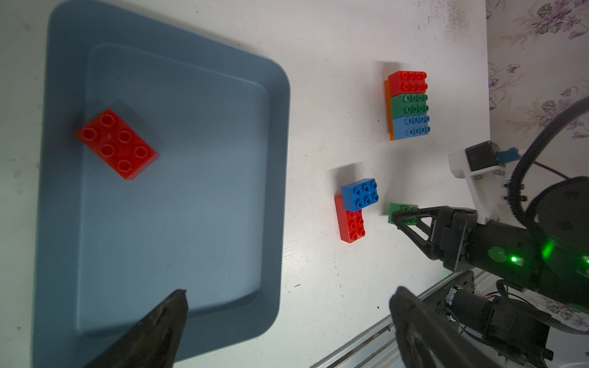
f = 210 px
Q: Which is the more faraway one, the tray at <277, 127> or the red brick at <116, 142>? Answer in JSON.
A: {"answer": "tray"}
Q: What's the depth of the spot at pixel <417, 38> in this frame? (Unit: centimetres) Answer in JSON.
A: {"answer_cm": 39.3}
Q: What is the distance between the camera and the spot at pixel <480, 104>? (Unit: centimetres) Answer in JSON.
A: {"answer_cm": 51.8}
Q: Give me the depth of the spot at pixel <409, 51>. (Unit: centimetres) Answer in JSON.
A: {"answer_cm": 38.1}
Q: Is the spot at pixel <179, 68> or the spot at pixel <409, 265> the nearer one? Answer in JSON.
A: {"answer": "spot at pixel <179, 68>"}
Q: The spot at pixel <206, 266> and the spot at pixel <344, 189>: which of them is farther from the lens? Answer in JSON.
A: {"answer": "spot at pixel <344, 189>"}
